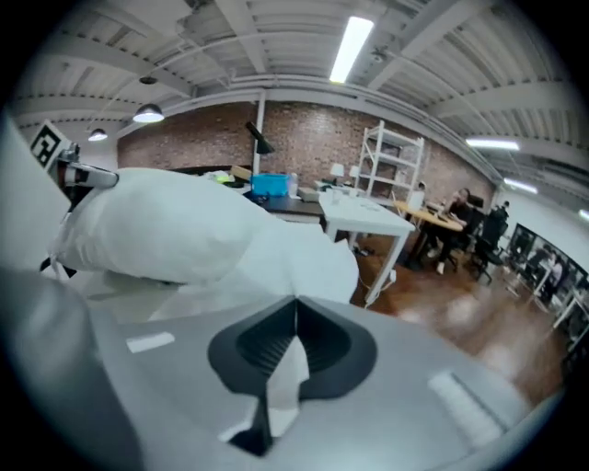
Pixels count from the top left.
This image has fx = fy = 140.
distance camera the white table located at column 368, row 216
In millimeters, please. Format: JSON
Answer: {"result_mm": 818}
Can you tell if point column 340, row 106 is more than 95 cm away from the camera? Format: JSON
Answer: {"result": true}
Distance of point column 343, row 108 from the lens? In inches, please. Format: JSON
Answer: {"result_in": 85.6}
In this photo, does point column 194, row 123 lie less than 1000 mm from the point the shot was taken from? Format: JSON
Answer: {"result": false}
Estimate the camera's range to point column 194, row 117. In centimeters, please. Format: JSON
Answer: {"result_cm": 225.0}
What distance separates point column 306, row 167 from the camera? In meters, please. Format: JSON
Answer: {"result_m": 2.713}
